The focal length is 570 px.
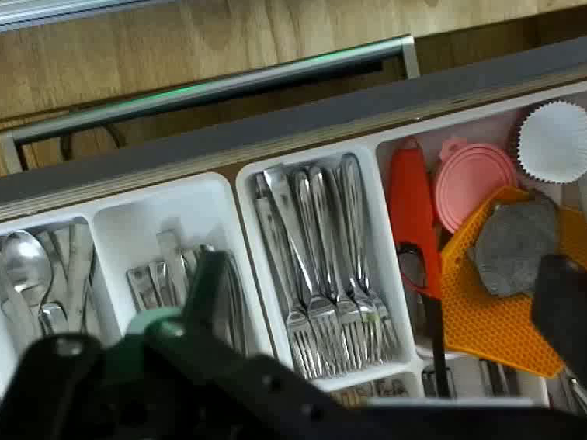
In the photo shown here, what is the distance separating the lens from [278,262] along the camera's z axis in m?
0.53

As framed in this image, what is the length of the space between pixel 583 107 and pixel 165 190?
396 mm

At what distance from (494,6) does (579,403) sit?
1.346ft

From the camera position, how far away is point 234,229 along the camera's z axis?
499mm

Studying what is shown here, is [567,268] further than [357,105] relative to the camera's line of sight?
No

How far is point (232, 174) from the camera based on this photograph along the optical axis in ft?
1.64

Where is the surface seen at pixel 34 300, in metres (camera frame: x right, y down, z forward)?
(-0.237, 0.074, 0.512)

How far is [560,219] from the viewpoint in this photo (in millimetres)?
572

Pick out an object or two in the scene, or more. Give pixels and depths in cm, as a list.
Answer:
- mat (498, 334): 54.9 cm
- pink lid (476, 179): 54.6 cm

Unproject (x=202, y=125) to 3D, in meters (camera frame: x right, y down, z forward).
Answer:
(-0.076, -0.079, 0.471)

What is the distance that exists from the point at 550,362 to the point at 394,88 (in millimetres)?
312

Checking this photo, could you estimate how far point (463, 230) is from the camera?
539 millimetres

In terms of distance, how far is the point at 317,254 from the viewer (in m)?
0.54

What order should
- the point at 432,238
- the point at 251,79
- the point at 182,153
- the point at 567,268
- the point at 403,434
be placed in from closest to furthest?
the point at 403,434 → the point at 567,268 → the point at 182,153 → the point at 251,79 → the point at 432,238

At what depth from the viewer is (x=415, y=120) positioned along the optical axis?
51.4cm

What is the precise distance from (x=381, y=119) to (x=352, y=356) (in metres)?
0.23

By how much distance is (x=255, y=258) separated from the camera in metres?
0.51

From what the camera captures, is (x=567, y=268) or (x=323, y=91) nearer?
(x=567, y=268)
